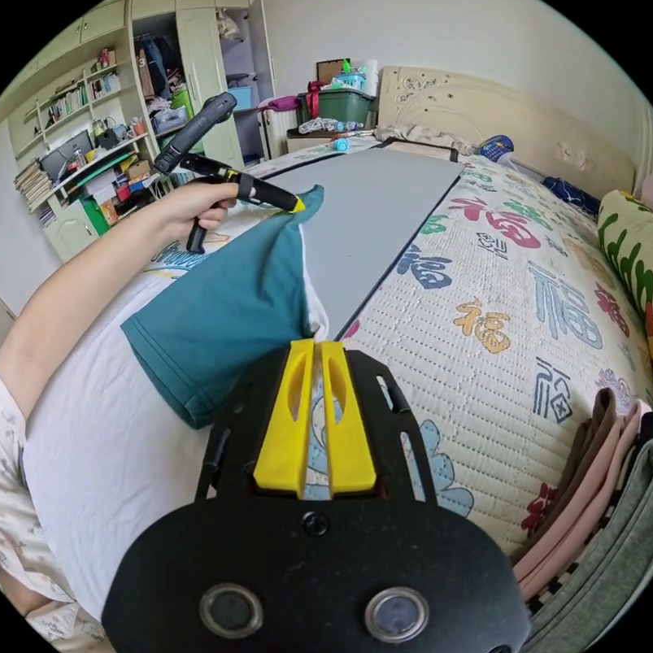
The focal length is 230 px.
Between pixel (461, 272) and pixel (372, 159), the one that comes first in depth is pixel (461, 272).
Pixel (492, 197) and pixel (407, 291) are 0.664 metres apart.
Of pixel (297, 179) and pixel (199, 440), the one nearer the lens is pixel (199, 440).
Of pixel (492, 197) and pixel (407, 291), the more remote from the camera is pixel (492, 197).
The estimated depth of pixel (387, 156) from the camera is 0.891 metres.
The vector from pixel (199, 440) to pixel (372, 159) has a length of 1.075 metres.
